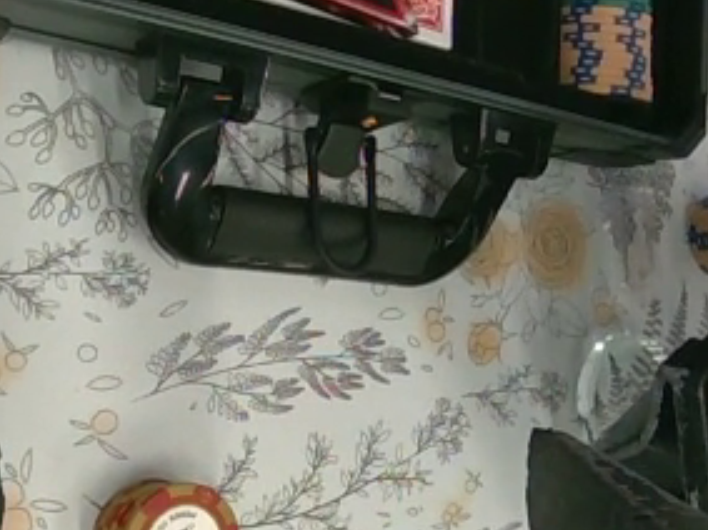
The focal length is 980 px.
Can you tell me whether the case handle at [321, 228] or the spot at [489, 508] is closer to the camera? case handle at [321, 228]
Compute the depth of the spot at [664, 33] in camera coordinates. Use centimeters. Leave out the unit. 41.3
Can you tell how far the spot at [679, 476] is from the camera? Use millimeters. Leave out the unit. 350
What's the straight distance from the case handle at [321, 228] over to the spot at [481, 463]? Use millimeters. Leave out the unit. 131
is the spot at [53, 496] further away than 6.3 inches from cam yes
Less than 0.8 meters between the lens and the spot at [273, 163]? yes
